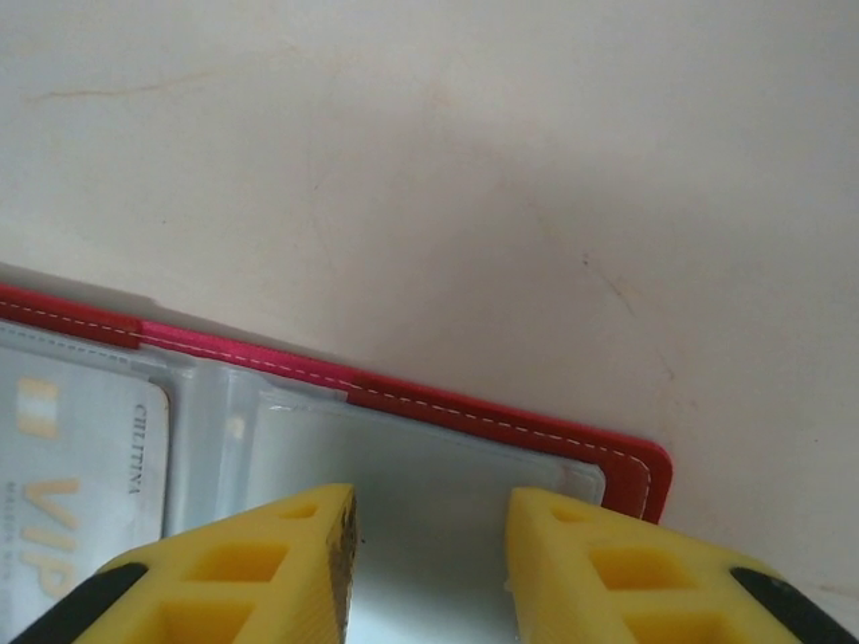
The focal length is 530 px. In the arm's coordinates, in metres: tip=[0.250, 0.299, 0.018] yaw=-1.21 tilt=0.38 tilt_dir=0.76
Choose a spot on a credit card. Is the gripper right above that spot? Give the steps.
Credit card: pixel (82, 428)
Spot straight below the gripper: (438, 498)
Offset right in the image ≈ -0.075 m
Offset up in the image ≈ 0.009 m
Image right, in the arm's axes = (cos(yaw), sin(yaw)) = (cos(-1.21), sin(-1.21)) = (0.353, -0.936)
Image up, in the arm's axes = (-sin(yaw), cos(yaw)) = (0.936, 0.353)
Move = offset right × image right + offset up × image up = -0.075 × (0.353, -0.936) + 0.009 × (0.936, 0.353) = (-0.018, 0.073) m
Target = tip + move = (0.250, 0.299) + (-0.018, 0.073) = (0.232, 0.372) m
Distance to move = √((-0.018)² + 0.073²) = 0.075 m
Lined up (within 0.02 m)? 0.075 ≥ 0.02, so no
